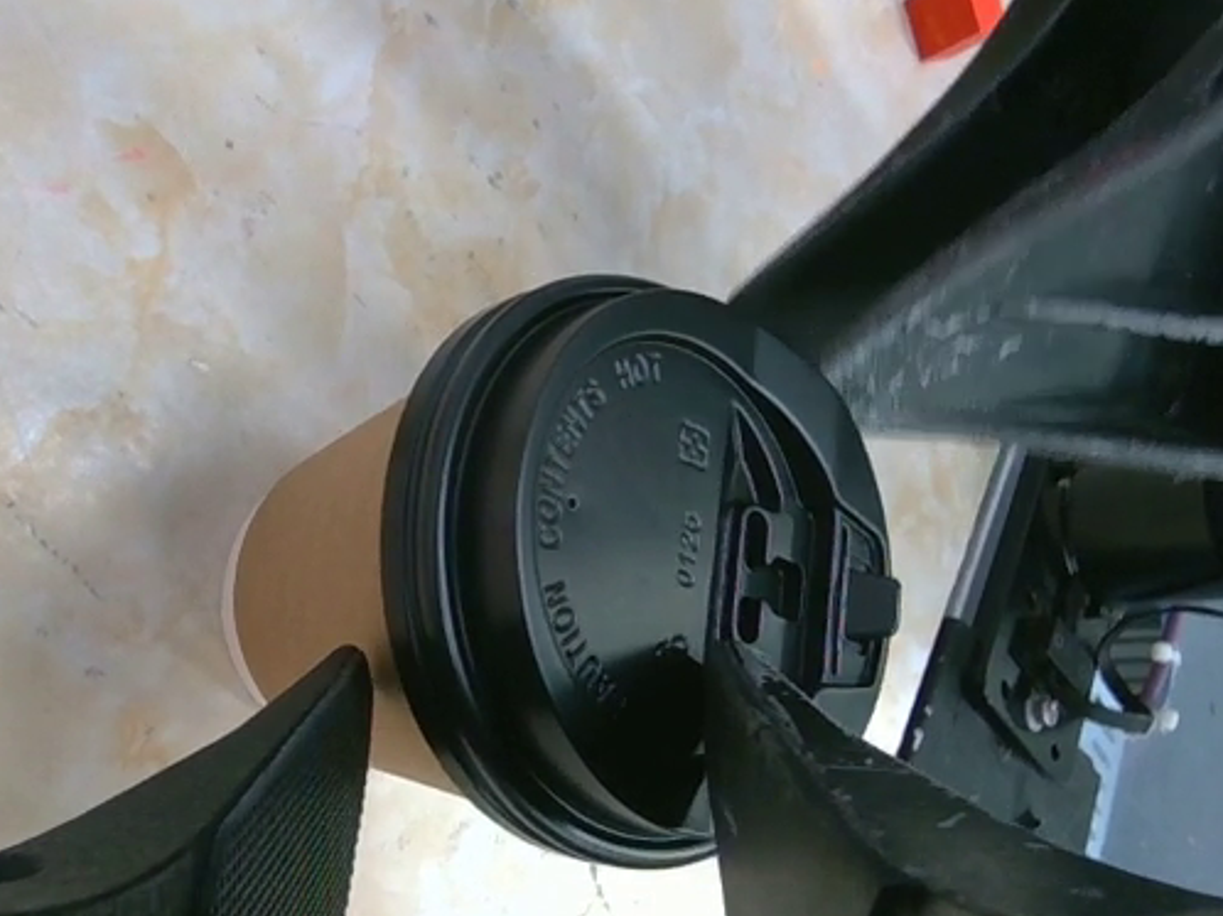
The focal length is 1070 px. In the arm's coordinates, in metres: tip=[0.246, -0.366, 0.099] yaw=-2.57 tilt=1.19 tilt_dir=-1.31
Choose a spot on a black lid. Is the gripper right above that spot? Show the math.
Black lid: pixel (637, 516)
Spot straight below the gripper: (535, 668)
Error right in the image: about 0.004 m
Error up in the image: about 0.019 m
Image right, in the arm's axes = (cos(yaw), sin(yaw)) = (cos(-2.57), sin(-2.57)) = (-0.841, -0.541)
Image up, in the arm's axes = (-sin(yaw), cos(yaw)) = (0.541, -0.841)
Move = error right * image right + error up * image up = 0.004 * (-0.841, -0.541) + 0.019 * (0.541, -0.841) = (0.007, -0.018) m
New position = tip + move = (0.246, -0.366) + (0.007, -0.018) = (0.253, -0.384) m
Length of the move = sqrt(0.007^2 + (-0.018)^2) = 0.019 m
Lined up (within 0.02 m)? 0.019 < 0.02, so yes
